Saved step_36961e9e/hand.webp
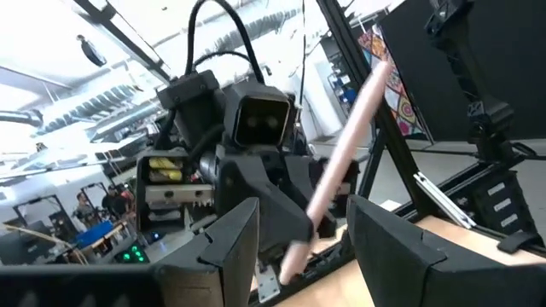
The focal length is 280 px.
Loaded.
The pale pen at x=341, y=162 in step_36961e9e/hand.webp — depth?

Approximately 5.8 inches.

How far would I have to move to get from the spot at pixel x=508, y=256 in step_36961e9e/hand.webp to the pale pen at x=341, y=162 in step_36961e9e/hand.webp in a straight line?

Approximately 18.8 inches.

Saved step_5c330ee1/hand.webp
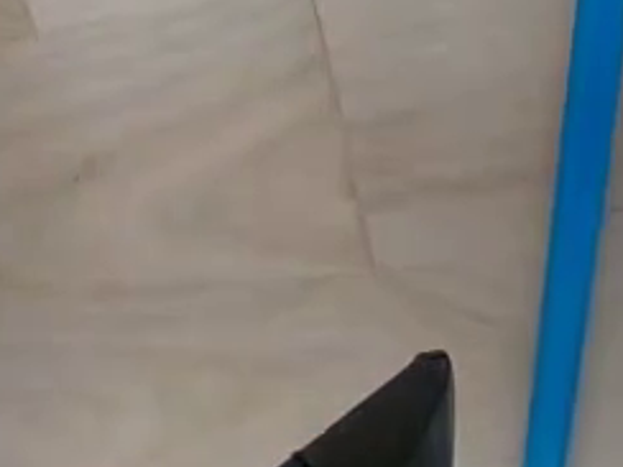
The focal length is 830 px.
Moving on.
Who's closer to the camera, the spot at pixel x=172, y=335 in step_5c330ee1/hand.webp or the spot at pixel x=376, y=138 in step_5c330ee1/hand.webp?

The spot at pixel x=376, y=138 in step_5c330ee1/hand.webp.

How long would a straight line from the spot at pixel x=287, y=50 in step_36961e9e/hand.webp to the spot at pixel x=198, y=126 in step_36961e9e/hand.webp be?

Approximately 208.3 inches.

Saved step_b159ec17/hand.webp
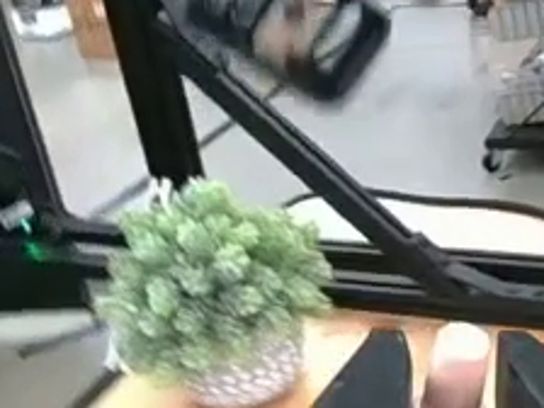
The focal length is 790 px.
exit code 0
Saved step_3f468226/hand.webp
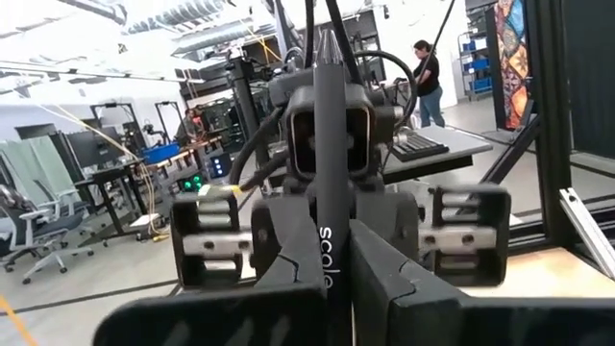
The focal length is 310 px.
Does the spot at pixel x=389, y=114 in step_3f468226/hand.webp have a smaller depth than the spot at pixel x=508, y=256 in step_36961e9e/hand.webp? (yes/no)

Yes.

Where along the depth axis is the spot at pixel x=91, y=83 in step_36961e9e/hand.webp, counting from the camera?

Approximately 164.1 inches.

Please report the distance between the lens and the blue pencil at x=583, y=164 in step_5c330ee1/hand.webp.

Approximately 4.5 inches.

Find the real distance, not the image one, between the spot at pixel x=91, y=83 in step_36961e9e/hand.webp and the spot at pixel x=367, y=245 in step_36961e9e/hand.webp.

Approximately 200.6 inches.

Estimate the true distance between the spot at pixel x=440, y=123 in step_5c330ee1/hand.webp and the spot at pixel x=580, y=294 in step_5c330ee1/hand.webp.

Approximately 1.3 inches.

